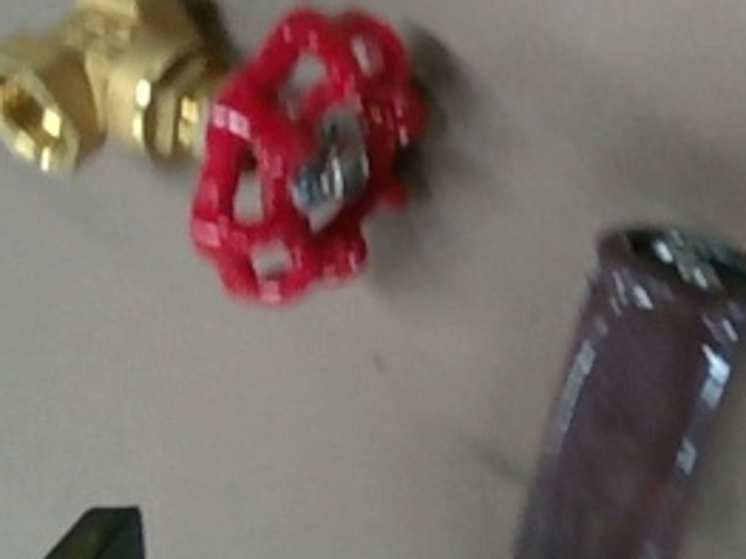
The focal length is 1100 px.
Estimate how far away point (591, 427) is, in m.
0.180
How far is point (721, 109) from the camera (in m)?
0.187
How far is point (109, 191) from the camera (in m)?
0.231
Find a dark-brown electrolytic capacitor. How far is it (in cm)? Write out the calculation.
Position in the image: (673, 302)
Endpoints: (556, 396), (701, 445)
Size in the image = √((701 - 556)² + (445 - 396)²) = 153 px
Physical size ≈ 2.5 cm
Depth = focal length × physical size / size in the image = 1100 × 2.5 / 153 = 18.0 cm
